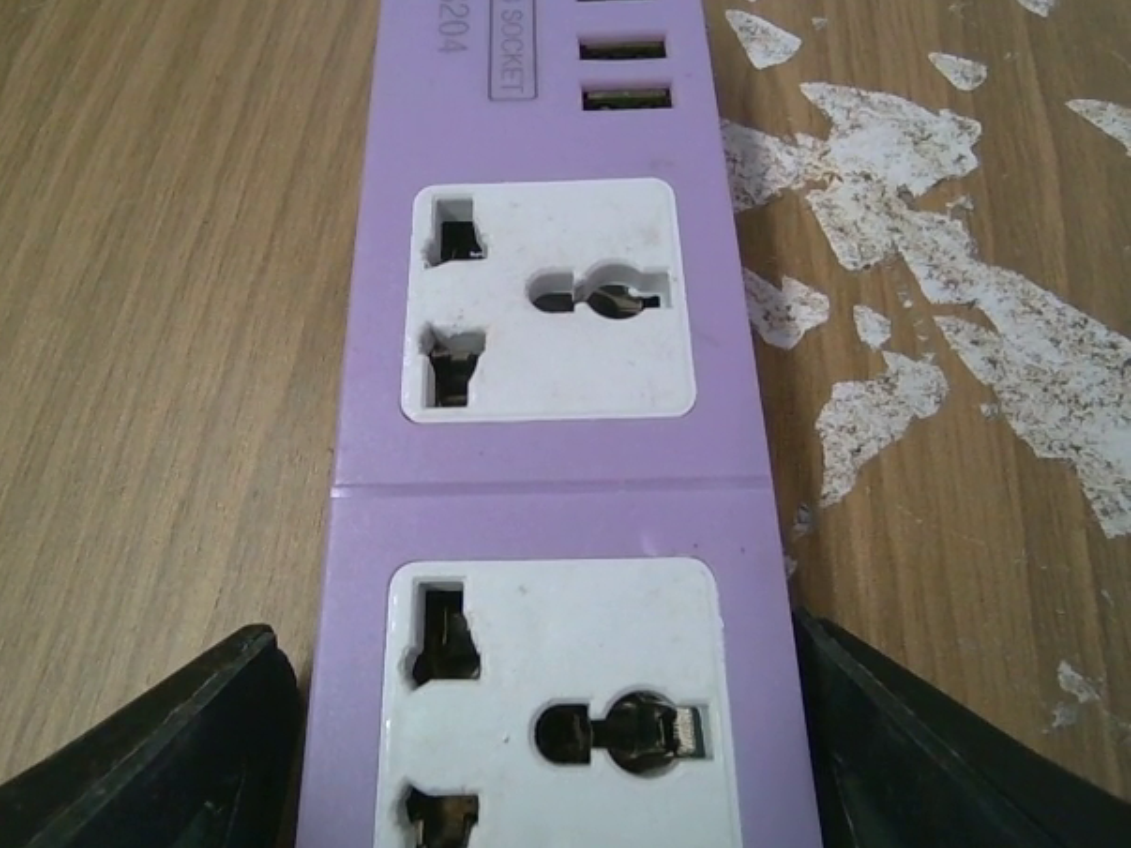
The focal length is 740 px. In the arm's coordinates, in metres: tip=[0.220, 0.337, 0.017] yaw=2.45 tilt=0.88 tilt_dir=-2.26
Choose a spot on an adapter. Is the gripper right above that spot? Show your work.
Adapter: pixel (557, 670)
Going straight down, the gripper lands at: (537, 664)
Gap right in the image ≈ 0.002 m
Gap up in the image ≈ -0.002 m
Image right, in the arm's axes = (cos(yaw), sin(yaw)) = (cos(2.45), sin(2.45)) = (-0.770, 0.638)
Image up, in the arm's axes = (-sin(yaw), cos(yaw)) = (-0.638, -0.770)
Move = gap right × image right + gap up × image up = 0.002 × (-0.770, 0.638) + (-0.002) × (-0.638, -0.770) = (0.000, 0.003) m
Goal = tip + move = (0.220, 0.337) + (0.000, 0.003) = (0.220, 0.340) m
Distance to move = √(0.000² + 0.003²) = 0.003 m
Lined up (within 0.02 m)? 0.003 < 0.02, so yes
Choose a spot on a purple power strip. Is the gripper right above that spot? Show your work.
Purple power strip: pixel (482, 113)
Going straight down, the gripper lands at: (537, 664)
Gap right in the image ≈ -0.007 m
Gap up in the image ≈ 0.071 m
Image right, in the arm's axes = (cos(yaw), sin(yaw)) = (cos(2.45), sin(2.45)) = (-0.770, 0.638)
Image up, in the arm's axes = (-sin(yaw), cos(yaw)) = (-0.638, -0.770)
Move = gap right × image right + gap up × image up = -0.007 × (-0.770, 0.638) + 0.071 × (-0.638, -0.770) = (-0.040, -0.059) m
Goal = tip + move = (0.220, 0.337) + (-0.040, -0.059) = (0.180, 0.278) m
Distance to move = √((-0.040)² + (-0.059)²) = 0.071 m
Lined up (within 0.02 m)? 0.071 ≥ 0.02, so no
